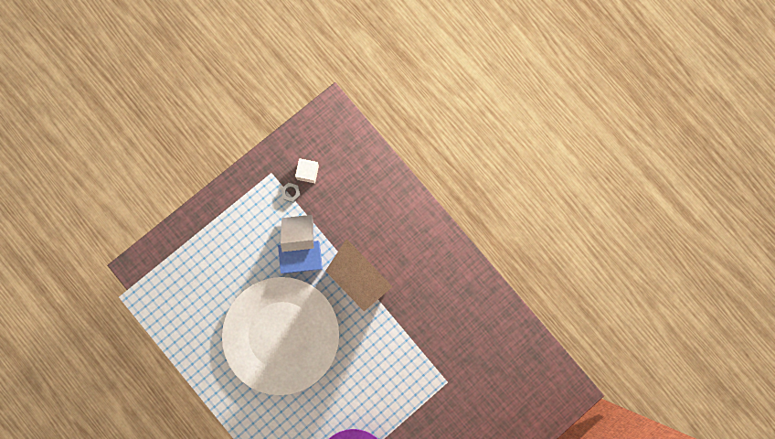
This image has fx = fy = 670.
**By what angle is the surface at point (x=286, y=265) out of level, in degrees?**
0

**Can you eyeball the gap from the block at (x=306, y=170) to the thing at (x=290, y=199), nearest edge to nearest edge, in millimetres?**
12

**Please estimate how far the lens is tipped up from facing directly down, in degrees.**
7

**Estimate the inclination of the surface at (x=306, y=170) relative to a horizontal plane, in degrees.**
0

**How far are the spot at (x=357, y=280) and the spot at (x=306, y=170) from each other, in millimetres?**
235

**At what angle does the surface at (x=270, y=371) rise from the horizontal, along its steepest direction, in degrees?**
20

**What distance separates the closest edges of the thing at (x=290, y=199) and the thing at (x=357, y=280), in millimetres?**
134

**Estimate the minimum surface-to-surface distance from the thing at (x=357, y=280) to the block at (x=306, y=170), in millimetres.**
139

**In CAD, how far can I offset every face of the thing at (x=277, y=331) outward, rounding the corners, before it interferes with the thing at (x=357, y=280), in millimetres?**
37

